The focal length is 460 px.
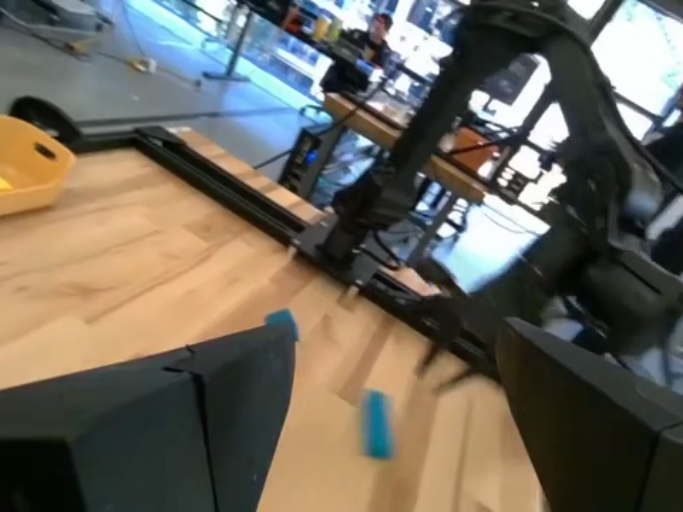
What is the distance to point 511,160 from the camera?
231.7 cm

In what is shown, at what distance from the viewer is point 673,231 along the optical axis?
54.0cm

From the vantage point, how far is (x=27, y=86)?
2642 mm

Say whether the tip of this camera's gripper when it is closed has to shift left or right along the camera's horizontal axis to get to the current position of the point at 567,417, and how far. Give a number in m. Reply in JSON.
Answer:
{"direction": "right", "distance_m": 0.024}

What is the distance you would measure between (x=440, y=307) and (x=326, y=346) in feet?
0.657

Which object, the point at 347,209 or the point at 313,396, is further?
the point at 347,209

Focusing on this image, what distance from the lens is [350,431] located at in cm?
45.5

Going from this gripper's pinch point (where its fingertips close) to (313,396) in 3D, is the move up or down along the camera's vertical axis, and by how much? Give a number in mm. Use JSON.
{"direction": "down", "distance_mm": 124}

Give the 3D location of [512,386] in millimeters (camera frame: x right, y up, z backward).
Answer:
(36, -27, -95)

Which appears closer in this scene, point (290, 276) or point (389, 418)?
point (389, 418)

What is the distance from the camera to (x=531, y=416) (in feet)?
0.284

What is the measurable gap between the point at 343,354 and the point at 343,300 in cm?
11.3

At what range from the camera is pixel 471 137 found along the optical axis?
6.701ft

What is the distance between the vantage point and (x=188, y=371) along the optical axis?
65 mm

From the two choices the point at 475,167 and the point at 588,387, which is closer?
the point at 588,387

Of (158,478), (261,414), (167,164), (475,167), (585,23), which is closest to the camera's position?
(158,478)

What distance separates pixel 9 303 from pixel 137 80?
3.628 metres

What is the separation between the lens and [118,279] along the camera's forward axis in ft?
1.567

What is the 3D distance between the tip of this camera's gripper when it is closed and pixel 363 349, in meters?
0.480

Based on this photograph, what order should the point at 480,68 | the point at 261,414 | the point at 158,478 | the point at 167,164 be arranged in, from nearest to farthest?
the point at 158,478
the point at 261,414
the point at 480,68
the point at 167,164

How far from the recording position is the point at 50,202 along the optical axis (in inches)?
20.23

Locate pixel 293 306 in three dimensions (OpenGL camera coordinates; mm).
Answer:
(-60, -64, -585)

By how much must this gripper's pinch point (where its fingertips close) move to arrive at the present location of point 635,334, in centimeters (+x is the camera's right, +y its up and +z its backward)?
(21.7, -4.1, -24.2)

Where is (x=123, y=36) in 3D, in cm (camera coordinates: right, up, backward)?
(-193.3, 194.6, -412.0)

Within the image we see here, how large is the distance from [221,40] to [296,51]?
824 mm

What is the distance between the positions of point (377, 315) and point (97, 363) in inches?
14.86

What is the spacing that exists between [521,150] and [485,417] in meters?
2.080
